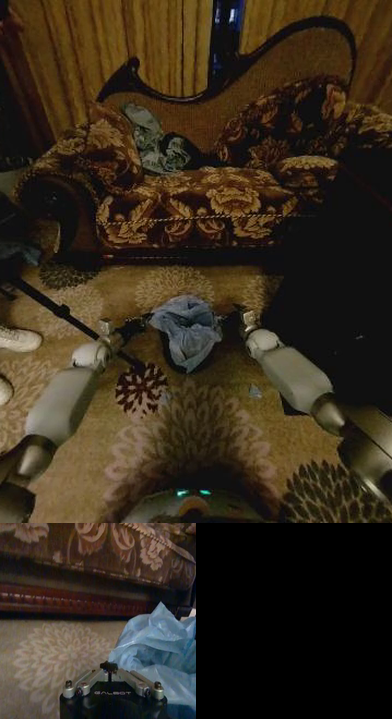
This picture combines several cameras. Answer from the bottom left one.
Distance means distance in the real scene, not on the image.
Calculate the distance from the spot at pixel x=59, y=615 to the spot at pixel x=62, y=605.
0.162 m

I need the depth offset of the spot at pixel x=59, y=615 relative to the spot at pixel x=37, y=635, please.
0.174 m

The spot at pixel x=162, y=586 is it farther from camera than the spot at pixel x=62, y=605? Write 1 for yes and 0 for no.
1

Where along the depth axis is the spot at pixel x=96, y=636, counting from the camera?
0.744 m

